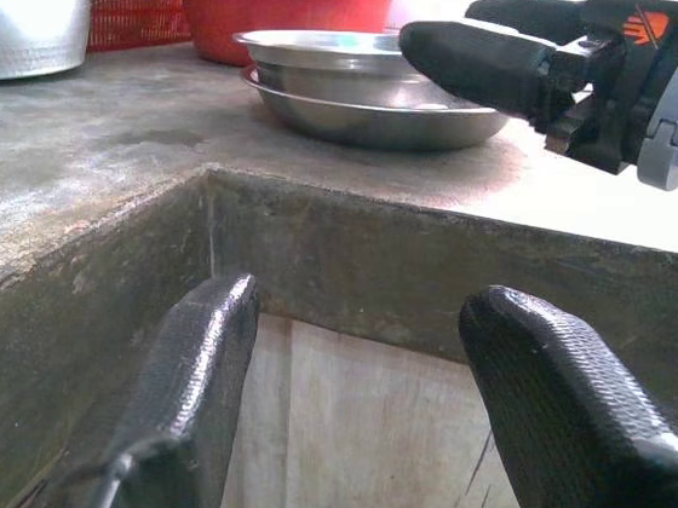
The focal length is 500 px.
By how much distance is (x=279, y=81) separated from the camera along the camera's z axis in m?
0.274

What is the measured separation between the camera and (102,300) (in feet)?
0.594

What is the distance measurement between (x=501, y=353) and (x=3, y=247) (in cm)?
15.3

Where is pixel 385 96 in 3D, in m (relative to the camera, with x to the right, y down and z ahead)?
(0.025, -0.085, 0.264)

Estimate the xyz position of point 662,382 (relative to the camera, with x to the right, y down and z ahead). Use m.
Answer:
(0.138, 0.055, 0.210)

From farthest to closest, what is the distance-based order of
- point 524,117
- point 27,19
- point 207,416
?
point 27,19
point 524,117
point 207,416

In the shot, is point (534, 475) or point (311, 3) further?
point (311, 3)

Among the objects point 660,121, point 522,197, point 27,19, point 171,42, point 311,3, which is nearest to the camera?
point 660,121

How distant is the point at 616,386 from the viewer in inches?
2.56

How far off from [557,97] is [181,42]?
656 mm

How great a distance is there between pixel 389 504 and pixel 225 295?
31.9 cm

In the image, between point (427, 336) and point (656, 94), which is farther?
point (427, 336)

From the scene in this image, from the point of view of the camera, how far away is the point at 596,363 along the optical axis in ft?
0.226

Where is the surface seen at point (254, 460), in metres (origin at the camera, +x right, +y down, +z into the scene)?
(-0.064, 0.157, 0.372)

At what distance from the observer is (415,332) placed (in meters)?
0.241

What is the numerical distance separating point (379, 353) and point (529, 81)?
0.165 m

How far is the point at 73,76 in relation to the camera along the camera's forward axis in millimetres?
427

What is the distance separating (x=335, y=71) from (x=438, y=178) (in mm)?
78

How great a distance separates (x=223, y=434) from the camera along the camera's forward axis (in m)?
0.071

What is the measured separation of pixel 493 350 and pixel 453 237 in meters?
0.126

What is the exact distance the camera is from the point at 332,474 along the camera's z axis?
353 mm

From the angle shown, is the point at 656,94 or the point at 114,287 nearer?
the point at 656,94

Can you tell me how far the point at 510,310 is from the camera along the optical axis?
3.46 inches
